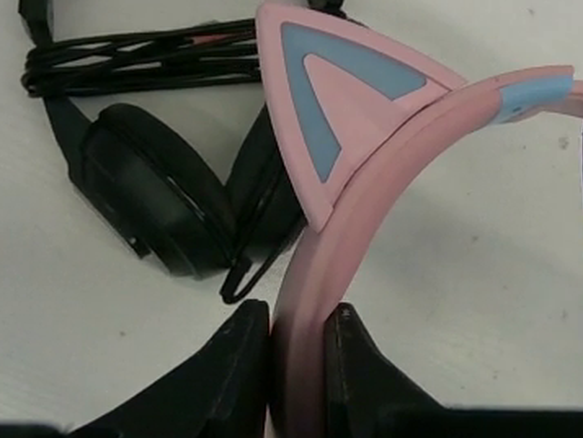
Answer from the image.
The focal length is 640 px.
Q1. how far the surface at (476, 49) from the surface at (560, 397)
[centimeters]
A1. 21

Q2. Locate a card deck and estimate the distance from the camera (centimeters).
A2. not found

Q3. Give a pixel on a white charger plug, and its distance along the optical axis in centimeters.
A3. not in frame

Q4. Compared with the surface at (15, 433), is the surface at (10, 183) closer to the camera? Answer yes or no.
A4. no

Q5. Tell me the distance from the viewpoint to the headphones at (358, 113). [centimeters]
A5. 14

